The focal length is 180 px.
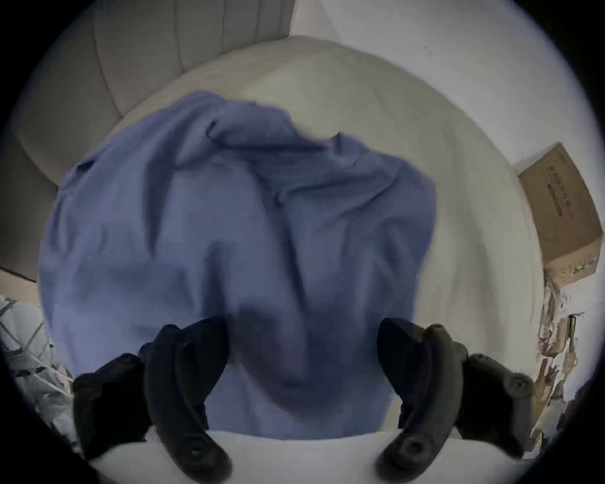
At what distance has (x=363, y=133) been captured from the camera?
182 millimetres

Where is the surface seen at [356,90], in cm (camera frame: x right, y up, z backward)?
(9.4, 26.8, -22.9)

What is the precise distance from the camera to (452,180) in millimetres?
192

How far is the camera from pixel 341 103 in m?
0.20

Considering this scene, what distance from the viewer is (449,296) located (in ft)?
0.43

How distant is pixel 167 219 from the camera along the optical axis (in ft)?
0.34

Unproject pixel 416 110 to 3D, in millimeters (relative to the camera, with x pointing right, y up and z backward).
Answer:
(236, 276, -255)

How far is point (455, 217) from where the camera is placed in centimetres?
16.8

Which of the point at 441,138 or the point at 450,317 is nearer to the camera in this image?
the point at 450,317

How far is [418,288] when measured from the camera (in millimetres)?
126

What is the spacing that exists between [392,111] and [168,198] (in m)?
0.34

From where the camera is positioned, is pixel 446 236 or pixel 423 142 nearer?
pixel 446 236

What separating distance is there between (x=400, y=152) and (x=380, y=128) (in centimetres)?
4.7

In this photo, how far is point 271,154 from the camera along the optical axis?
129 millimetres

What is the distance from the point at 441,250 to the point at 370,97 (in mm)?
271

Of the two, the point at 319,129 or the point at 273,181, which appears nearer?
the point at 273,181

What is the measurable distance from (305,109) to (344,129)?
0.06 m

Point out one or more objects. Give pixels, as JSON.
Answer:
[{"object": "blue shirt", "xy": [236, 229]}]
